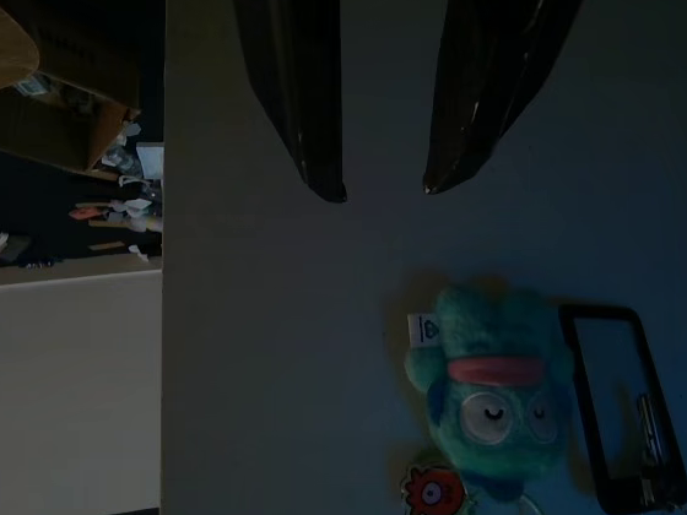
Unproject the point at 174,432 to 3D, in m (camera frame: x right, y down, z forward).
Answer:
(-0.086, 0.090, 0.247)

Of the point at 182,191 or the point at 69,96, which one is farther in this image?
the point at 69,96

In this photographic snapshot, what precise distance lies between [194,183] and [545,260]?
0.734ft

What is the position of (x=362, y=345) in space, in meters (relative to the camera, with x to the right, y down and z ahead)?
(0.011, 0.050, 0.274)

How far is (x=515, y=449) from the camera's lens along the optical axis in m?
0.23

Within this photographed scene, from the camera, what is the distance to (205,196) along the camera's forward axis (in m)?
0.30

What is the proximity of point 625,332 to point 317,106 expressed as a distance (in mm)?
281

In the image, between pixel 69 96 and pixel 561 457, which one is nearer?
pixel 561 457

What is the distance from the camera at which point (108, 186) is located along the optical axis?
1220 mm

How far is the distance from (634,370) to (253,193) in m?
0.25

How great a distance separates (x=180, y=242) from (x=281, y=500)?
15.2cm

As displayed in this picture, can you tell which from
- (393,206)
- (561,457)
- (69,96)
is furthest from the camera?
(69,96)

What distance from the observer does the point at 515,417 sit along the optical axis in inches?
9.03

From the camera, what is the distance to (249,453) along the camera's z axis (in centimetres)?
24.7

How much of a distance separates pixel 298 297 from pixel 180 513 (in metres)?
0.12

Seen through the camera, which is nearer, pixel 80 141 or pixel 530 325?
pixel 530 325

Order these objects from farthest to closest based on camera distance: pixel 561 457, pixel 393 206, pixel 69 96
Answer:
pixel 69 96
pixel 393 206
pixel 561 457

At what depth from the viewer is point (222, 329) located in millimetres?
269

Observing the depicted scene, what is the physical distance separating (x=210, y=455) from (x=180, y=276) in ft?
0.32

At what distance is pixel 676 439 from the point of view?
27.2 centimetres

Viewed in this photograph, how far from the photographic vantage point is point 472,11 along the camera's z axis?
0.07m

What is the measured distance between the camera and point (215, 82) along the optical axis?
32.6cm

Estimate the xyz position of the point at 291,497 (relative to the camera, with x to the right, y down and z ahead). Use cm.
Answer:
(-2.6, 12.1, 24.2)
